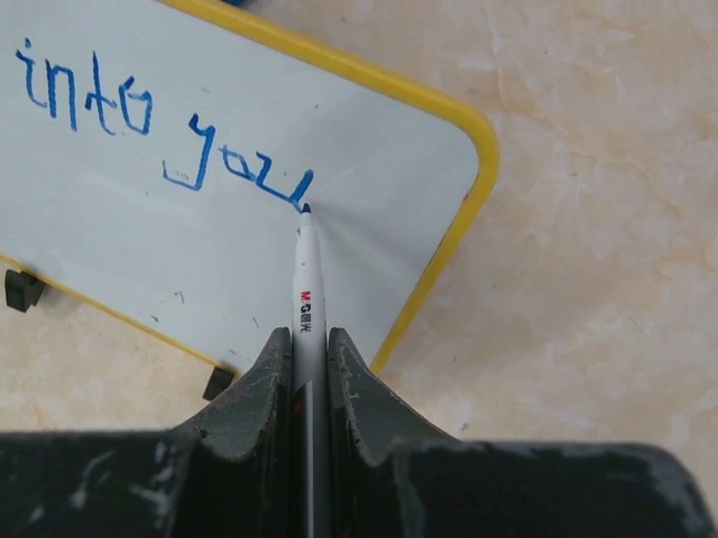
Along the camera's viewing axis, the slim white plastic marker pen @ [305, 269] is 15 centimeters out.
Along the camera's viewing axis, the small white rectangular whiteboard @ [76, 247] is 26 centimeters out.
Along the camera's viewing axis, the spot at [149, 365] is 32 centimeters out.
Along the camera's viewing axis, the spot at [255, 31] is 15 centimeters out.
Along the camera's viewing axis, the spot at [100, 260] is 26 centimeters out.
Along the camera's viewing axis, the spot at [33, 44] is 18 centimeters out.
